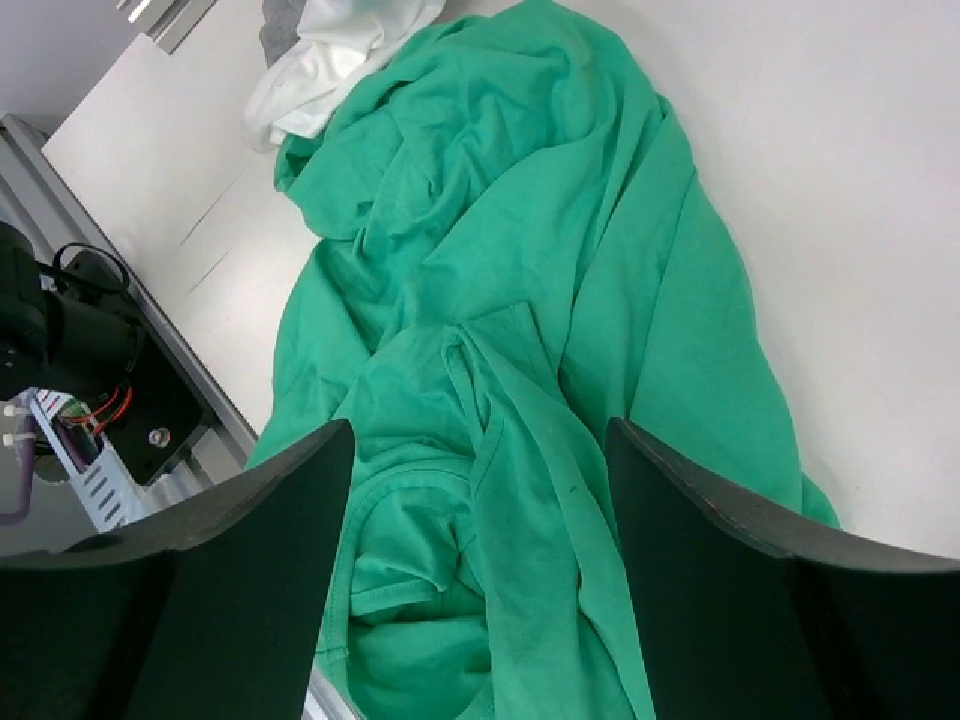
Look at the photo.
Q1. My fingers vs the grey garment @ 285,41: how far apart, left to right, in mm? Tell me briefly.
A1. It comes to 138mm left.

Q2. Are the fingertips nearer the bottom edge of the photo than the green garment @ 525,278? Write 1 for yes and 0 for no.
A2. 1.

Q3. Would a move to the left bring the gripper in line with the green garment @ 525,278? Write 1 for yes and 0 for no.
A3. 0

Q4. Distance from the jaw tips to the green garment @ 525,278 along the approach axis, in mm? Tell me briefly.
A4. The green garment @ 525,278: 154mm.

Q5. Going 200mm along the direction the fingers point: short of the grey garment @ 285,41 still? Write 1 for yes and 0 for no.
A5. 1

